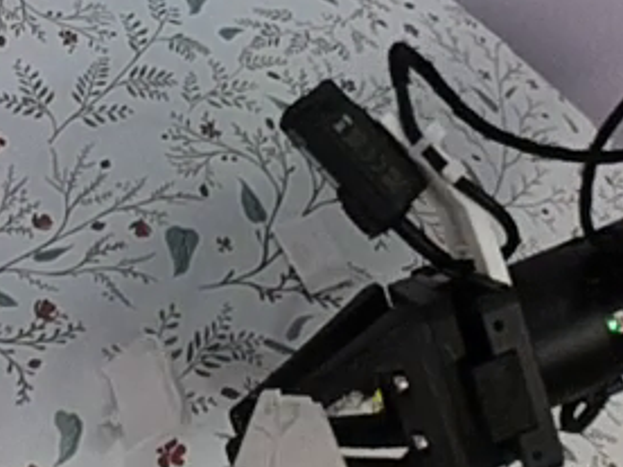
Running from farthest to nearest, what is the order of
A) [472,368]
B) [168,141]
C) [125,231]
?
[168,141] > [125,231] > [472,368]

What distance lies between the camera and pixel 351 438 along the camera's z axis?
27.3 centimetres

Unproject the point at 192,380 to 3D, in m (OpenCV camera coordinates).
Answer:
(-0.060, 0.075, 0.385)

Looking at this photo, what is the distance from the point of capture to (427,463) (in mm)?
234

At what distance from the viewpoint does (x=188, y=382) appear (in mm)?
382

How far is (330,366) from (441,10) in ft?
1.797

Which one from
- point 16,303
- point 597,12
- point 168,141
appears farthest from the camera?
point 597,12

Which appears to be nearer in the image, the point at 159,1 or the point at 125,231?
the point at 125,231

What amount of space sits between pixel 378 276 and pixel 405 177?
231 mm

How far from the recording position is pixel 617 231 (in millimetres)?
266

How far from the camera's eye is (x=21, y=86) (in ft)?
1.443

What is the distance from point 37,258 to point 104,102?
0.125m

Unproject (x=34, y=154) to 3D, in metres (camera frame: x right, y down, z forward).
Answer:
(-0.157, -0.043, 0.417)

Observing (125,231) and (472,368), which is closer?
(472,368)

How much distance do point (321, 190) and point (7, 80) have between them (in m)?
0.212

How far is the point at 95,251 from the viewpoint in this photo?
0.401m

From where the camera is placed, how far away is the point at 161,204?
1.439ft

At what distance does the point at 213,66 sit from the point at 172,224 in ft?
0.472

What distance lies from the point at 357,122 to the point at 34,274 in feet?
0.681

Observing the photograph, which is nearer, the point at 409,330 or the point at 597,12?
the point at 409,330

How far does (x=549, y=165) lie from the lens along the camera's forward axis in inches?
25.17

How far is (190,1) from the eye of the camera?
0.556 metres

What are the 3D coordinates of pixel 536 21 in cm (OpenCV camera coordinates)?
(23.5, -21.7, 75.5)
